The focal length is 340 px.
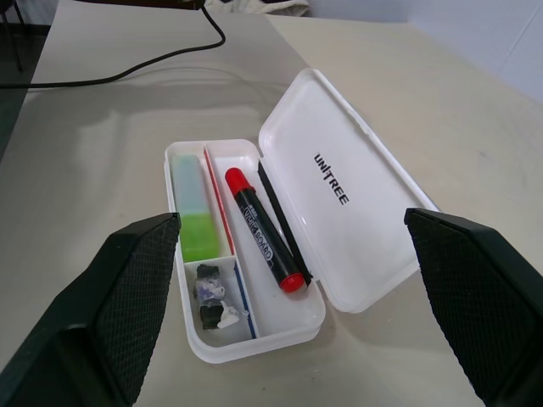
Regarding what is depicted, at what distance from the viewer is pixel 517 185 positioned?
38.2 centimetres

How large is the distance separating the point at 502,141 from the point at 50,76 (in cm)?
60.1

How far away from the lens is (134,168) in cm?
31.4

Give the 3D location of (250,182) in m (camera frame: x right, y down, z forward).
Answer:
(-0.015, -0.019, 0.314)

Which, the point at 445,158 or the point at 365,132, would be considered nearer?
the point at 365,132

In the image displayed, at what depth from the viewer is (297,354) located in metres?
0.203

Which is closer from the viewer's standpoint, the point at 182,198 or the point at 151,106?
the point at 182,198

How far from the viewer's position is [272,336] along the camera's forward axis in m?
0.199

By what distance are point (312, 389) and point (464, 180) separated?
0.306 meters

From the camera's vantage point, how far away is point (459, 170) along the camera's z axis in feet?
1.290

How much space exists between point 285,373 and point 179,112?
1.003 ft

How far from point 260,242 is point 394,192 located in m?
0.100

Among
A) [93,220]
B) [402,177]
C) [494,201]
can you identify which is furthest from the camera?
[494,201]

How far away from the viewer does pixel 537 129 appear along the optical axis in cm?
50.9

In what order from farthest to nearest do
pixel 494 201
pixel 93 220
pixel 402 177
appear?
pixel 494 201, pixel 93 220, pixel 402 177

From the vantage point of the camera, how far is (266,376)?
0.626 feet

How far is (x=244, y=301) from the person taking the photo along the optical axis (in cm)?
21.9

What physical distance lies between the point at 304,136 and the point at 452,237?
21.3cm

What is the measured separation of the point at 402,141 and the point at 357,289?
28.0cm

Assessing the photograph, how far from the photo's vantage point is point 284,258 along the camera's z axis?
0.233 metres

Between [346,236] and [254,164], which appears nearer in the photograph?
[346,236]

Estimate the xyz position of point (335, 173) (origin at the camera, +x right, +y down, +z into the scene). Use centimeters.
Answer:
(5.1, -2.2, 24.5)

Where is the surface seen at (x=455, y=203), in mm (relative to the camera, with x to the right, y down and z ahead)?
(195, 0, 343)
